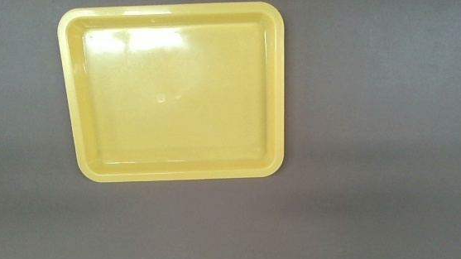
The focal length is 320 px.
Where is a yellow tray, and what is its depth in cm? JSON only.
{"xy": [172, 92], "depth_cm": 51.9}
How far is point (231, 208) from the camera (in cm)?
56.8
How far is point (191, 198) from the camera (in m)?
0.56
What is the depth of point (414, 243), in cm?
58.6
